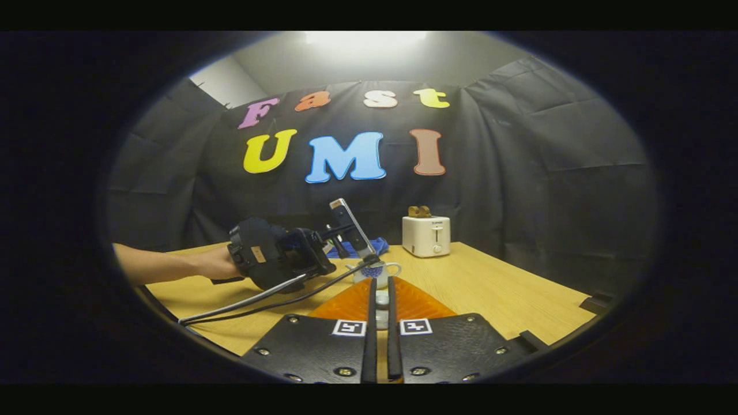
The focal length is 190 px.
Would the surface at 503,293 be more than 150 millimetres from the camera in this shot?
Yes.

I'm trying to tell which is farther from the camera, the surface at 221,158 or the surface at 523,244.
The surface at 221,158.

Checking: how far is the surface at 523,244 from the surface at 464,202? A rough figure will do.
Approx. 349 millimetres.

